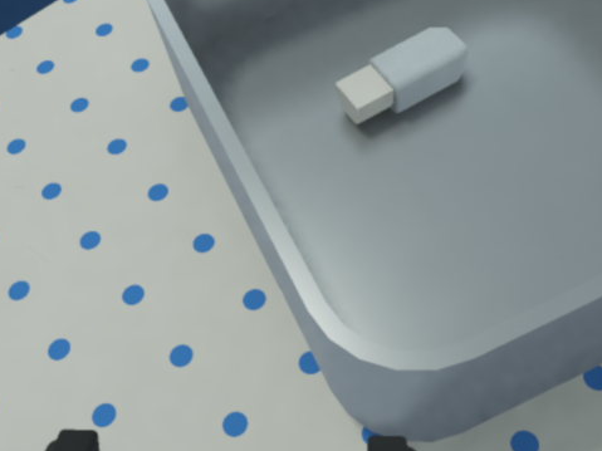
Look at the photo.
From the viewpoint of this photo, the plug at column 404, row 74 is 294 millimetres away.
distance from the plug at column 404, row 74 to the bin at column 455, row 167 is roughly 41 millimetres
The distance of the point at column 411, row 383 from the point at column 362, row 162 is about 119 millimetres.
Relative to the camera, the point at column 490, row 29 sits at a depth of 323 millimetres.
Looking through the camera, the bin at column 455, row 167 is about 288 millimetres away.
